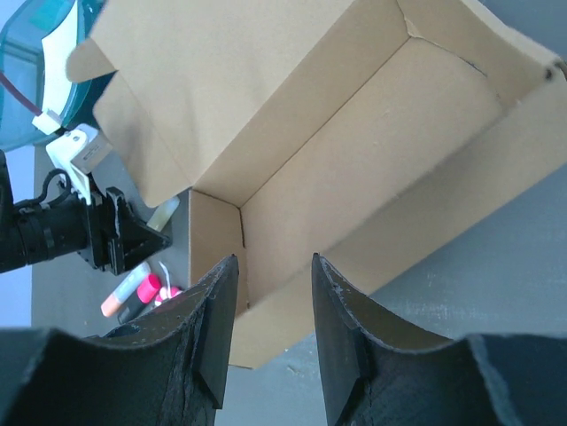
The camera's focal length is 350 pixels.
Would you need to slide right to line up with the box at (353,132)? Answer yes or no.
yes
What's the straight-line gap from fingertip to the marker at (151,286) (centimeters)?
36.2 centimetres
how far ahead along the gripper direction is the box at (353,132)
(Unit: centimeters)
18.1 centimetres
